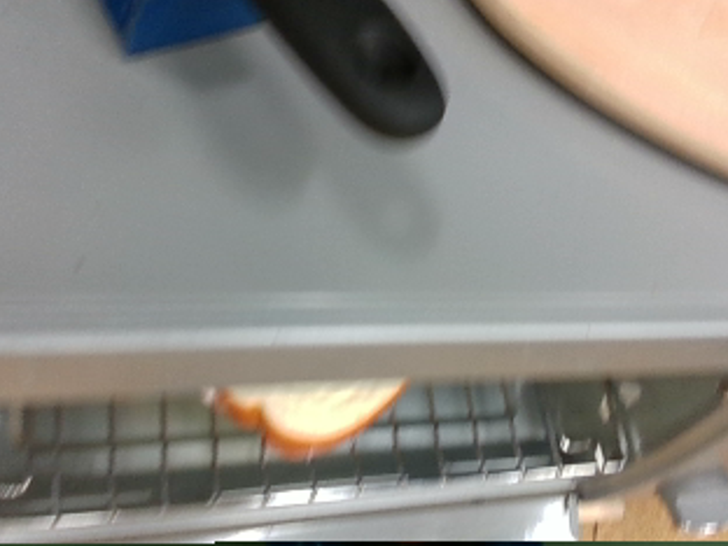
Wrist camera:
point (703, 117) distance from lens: 22.5 cm
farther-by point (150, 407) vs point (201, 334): 14.9 cm
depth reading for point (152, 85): 19.3 cm
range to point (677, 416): 29.0 cm
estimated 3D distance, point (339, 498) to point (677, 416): 15.0 cm
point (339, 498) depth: 32.6 cm
